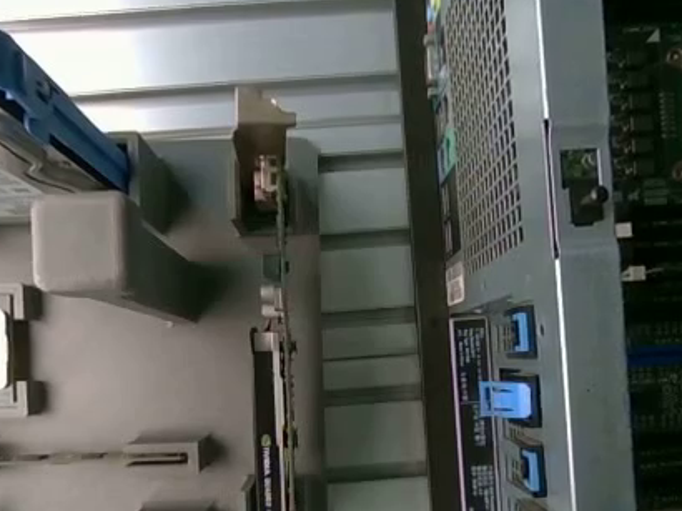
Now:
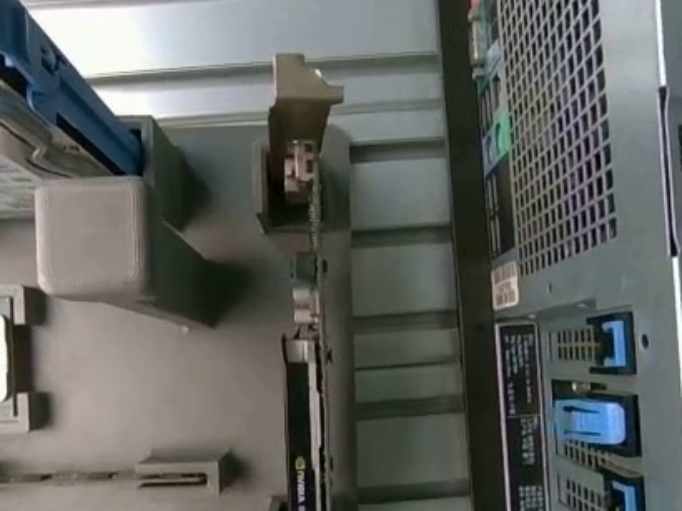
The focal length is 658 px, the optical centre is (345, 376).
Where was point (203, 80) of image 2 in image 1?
[186, 97]
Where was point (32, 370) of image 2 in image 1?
[30, 360]
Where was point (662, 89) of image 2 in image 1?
[546, 120]
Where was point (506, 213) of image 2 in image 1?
[455, 219]
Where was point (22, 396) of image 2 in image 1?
[21, 384]
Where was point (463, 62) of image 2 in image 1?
[419, 81]
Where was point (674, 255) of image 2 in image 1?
[556, 258]
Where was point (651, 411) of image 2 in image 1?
[548, 389]
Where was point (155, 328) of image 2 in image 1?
[142, 323]
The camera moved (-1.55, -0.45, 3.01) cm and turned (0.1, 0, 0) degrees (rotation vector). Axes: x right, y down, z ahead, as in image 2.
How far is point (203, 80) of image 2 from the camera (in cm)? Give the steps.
In image 1: (186, 97)
Lens distortion: small
Corrected for the turn = (186, 97) rotated by (-0.1, 0, 0) degrees = (186, 98)
Parallax in y = 98 - 80 = 18 px
Pixels from centre = 98 - 376 = -278 px
Depth = (focal length * move down - pixels from centre * move ahead) / parallax = (658 * (-0.45) - (-278) * 3.01) / 18 = (-296.1 - (-836.78)) / 18 = 540.68 / 18 = 30.0 cm
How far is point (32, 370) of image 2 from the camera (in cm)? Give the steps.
In image 1: (30, 360)
Lens distortion: small
Corrected for the turn = (30, 360) rotated by (-0.1, 0, 0) degrees = (30, 361)
Parallax in y = 361 - 370 = -9 px, too small to triangulate
Depth by eye: about 29.7 cm
